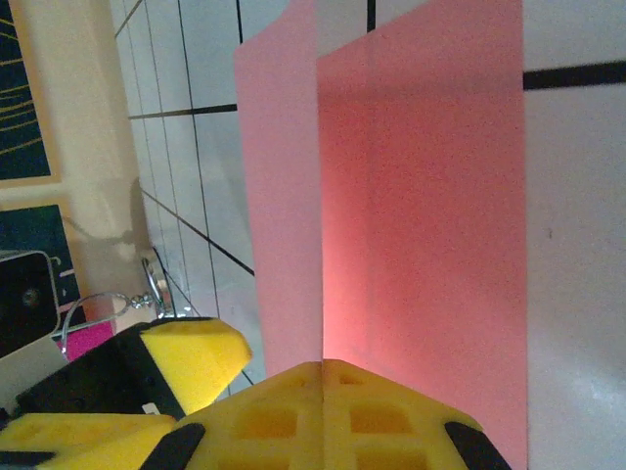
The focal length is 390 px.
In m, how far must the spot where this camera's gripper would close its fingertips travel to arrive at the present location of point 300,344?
0.116

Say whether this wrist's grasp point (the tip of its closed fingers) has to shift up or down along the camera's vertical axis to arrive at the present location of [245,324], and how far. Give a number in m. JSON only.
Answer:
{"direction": "down", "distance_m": 0.027}

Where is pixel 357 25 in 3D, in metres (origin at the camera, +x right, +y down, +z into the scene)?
(0.014, -0.068, 0.123)

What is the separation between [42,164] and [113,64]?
179 mm

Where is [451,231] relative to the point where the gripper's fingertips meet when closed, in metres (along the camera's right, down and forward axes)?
(0.037, -0.037, 0.015)

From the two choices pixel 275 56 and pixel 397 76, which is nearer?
pixel 397 76

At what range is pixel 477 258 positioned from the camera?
0.336 feet

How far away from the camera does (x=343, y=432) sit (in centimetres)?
6.1

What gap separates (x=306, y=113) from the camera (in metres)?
0.157

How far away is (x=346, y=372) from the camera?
0.082 m

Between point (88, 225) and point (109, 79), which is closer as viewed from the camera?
point (109, 79)

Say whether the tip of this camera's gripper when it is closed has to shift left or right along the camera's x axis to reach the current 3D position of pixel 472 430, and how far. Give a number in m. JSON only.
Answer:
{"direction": "right", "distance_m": 0.023}

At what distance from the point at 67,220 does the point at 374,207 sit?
604 mm

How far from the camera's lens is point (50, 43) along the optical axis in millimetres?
519

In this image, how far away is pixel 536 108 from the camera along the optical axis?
82mm

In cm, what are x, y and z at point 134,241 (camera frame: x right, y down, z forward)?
(-29.8, 0.4, 64.4)

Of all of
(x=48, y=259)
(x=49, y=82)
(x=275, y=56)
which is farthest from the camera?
(x=49, y=82)

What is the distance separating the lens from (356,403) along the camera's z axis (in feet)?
0.230

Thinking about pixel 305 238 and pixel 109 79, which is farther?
pixel 109 79

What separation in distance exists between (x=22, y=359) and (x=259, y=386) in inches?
6.63

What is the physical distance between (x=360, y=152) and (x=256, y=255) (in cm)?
11.9

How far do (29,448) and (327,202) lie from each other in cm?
13.3

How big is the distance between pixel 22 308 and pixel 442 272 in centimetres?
18.4

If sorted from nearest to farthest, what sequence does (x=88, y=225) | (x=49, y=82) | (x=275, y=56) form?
(x=275, y=56) → (x=49, y=82) → (x=88, y=225)

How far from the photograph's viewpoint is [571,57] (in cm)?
7.5

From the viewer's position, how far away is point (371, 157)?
0.130 m

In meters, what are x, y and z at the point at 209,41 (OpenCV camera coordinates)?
(-0.061, -0.118, 0.229)
